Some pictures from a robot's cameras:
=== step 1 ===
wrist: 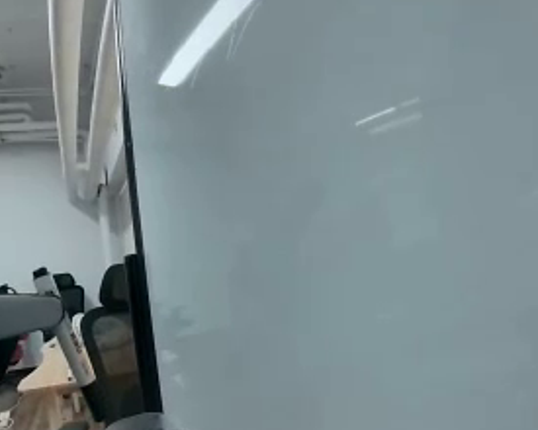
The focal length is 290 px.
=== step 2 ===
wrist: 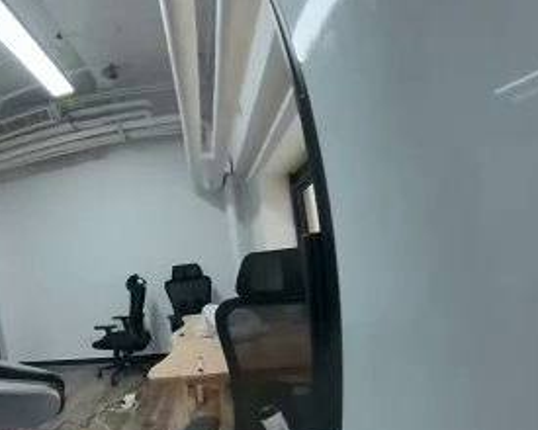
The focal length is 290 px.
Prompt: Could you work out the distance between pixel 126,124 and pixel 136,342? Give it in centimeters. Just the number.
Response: 236.2

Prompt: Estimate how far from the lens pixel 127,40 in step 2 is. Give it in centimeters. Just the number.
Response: 235.2

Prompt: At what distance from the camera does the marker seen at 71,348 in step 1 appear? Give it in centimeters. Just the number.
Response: 17.2

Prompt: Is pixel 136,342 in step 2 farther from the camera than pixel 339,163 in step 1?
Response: Yes

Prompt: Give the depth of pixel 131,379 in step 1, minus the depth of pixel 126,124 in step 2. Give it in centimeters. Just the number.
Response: -219.1

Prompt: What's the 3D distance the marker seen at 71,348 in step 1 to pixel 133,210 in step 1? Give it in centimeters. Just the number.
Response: 15.6

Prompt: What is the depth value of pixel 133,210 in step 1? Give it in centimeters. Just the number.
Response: 28.5

